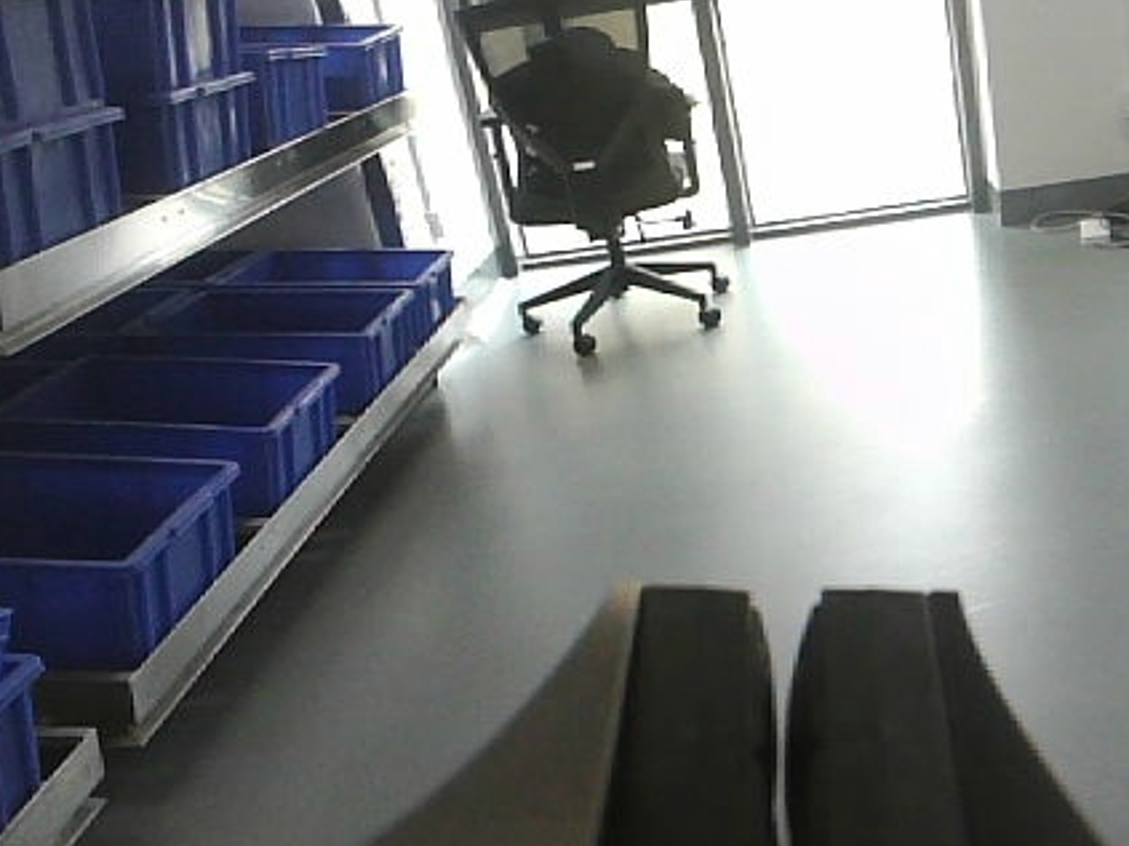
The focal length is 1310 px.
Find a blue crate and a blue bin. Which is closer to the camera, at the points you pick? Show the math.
Blue crate: pixel (73, 591), depth ~ 174.6 cm
Blue bin: pixel (286, 334), depth ~ 269.2 cm
Depths: 174.6 < 269.2
Closer to the camera: blue crate
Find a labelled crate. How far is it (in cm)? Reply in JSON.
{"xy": [228, 390], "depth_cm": 249.4}
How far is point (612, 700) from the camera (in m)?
0.097
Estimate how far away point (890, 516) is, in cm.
238.6
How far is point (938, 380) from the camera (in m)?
3.026
